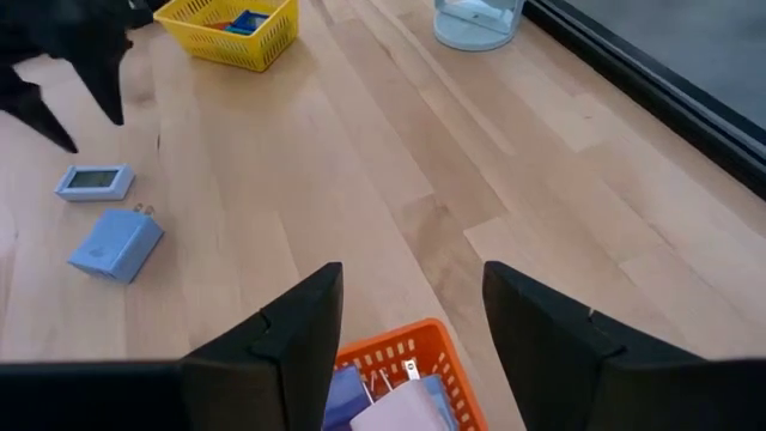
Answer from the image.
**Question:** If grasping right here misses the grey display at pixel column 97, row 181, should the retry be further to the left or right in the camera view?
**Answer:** left

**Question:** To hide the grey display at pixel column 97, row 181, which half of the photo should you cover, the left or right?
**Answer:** left

